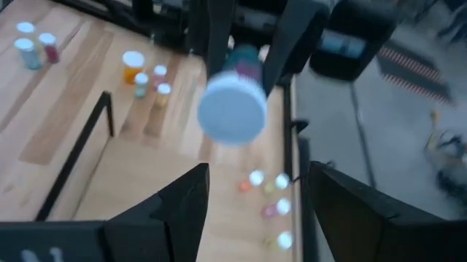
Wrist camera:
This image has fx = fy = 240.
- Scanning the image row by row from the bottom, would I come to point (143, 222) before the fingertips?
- Yes
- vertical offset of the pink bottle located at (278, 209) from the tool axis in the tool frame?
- Down: 0.238 m
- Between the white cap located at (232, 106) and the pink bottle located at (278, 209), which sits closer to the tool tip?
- The white cap
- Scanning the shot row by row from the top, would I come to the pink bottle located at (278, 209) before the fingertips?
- No
